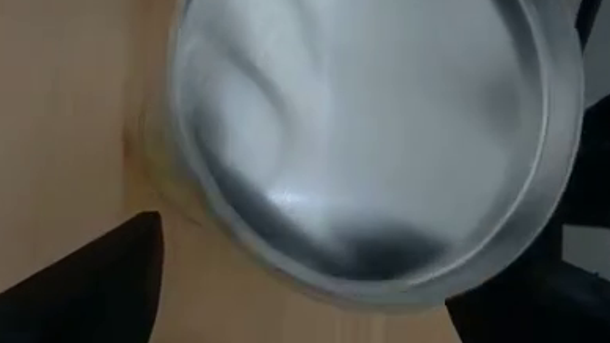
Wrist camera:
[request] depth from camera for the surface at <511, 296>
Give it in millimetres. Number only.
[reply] 84
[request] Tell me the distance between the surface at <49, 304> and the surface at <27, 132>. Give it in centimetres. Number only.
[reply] 9.8
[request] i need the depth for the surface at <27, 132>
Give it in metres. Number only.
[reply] 0.143
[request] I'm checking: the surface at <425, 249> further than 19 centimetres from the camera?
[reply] no
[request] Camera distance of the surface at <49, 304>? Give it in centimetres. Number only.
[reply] 6.3
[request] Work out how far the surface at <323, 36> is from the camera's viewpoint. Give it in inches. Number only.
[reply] 3.2
